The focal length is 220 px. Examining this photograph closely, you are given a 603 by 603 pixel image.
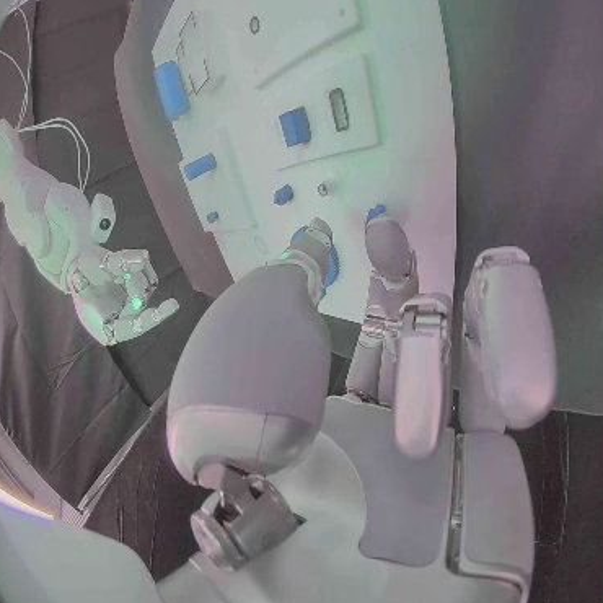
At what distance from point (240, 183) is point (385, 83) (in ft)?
0.630

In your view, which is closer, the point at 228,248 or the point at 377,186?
the point at 377,186

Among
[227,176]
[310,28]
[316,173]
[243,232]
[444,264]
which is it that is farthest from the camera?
[243,232]

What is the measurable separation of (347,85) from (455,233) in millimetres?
115

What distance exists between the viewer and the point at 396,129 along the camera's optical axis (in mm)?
119

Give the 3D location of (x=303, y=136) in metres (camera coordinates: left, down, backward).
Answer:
(0.001, -0.102, -0.151)

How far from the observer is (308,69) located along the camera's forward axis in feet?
0.431

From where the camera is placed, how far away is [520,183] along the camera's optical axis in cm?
8.6

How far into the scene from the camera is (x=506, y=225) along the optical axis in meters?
0.106

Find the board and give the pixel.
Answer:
(400,28)

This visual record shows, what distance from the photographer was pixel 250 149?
0.695 feet

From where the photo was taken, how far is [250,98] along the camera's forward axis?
6.99 inches

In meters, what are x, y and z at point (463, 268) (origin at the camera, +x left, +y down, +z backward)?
(-0.130, -0.020, -0.145)

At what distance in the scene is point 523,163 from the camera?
79mm

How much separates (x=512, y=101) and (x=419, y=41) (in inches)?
2.53

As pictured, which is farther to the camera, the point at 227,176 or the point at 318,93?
the point at 227,176

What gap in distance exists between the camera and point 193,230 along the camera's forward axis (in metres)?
0.471

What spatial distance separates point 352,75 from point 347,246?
12.2 cm
